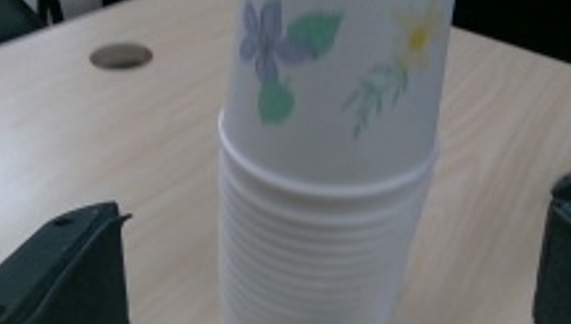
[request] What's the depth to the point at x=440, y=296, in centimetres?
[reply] 28.1
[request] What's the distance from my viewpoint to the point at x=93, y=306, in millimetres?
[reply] 86
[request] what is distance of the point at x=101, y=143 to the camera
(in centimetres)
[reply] 36.3
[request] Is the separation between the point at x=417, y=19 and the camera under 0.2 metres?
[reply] Yes
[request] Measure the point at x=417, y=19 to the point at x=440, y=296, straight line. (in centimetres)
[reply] 17.5
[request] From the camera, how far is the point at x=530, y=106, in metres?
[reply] 0.438
